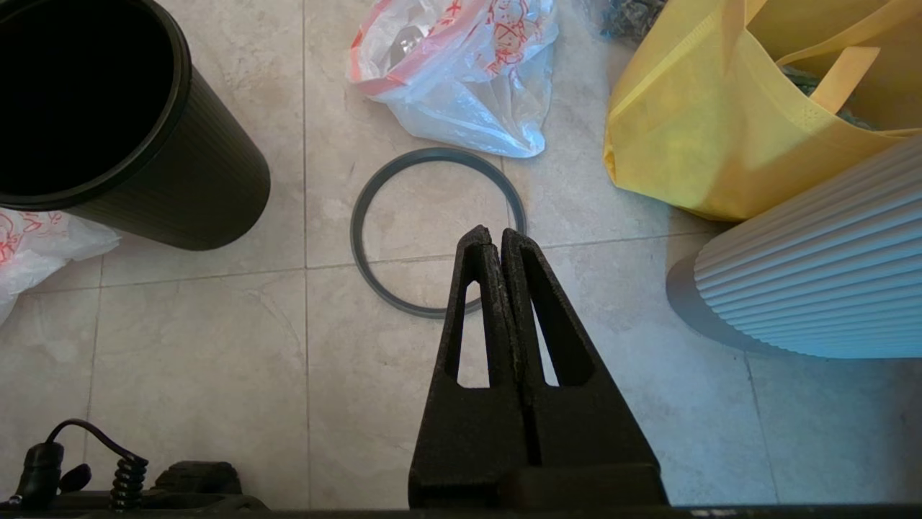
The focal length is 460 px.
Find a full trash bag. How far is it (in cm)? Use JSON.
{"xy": [461, 64], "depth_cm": 57.6}
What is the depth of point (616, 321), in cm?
65.1
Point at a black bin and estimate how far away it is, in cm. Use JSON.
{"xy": [108, 122], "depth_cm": 61.2}
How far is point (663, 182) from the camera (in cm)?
60.2
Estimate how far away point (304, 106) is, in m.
0.726
